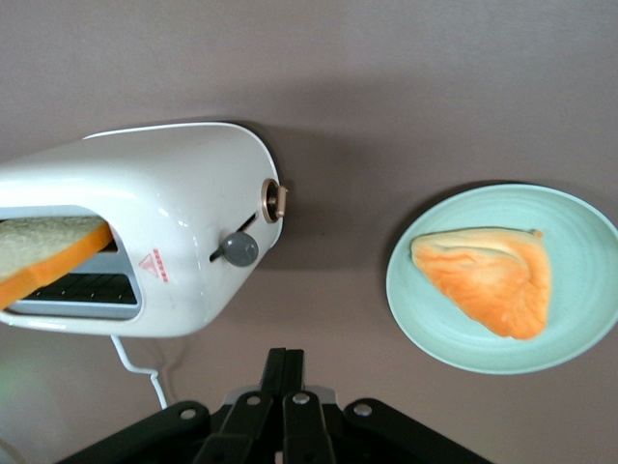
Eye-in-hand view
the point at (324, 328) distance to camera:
427 mm.
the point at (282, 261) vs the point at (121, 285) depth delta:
121 mm.
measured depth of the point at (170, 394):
547 mm.
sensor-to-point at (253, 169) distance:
307 mm.
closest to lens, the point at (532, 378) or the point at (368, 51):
The point at (368, 51).
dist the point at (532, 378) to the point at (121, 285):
412 mm.
